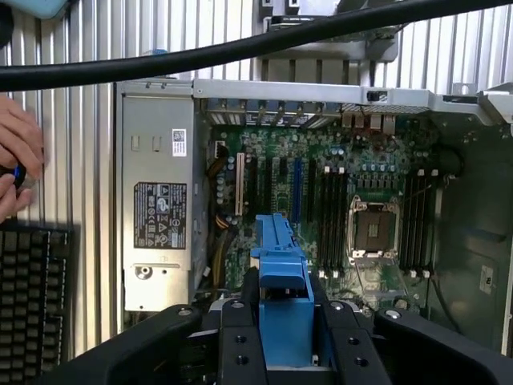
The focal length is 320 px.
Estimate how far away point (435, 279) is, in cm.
45.9
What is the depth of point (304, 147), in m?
0.451
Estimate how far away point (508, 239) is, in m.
0.326
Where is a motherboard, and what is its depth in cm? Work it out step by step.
Position in the image: (351, 184)
Endpoints: (215, 204), (430, 214)
Span in pixels = √((430 − 215)² + (214 − 204)²) = 215 px
Real span ≈ 31.6 cm
Depth = focal length × real span / span in pixels = 320 × 31.6 / 215 = 47.0 cm
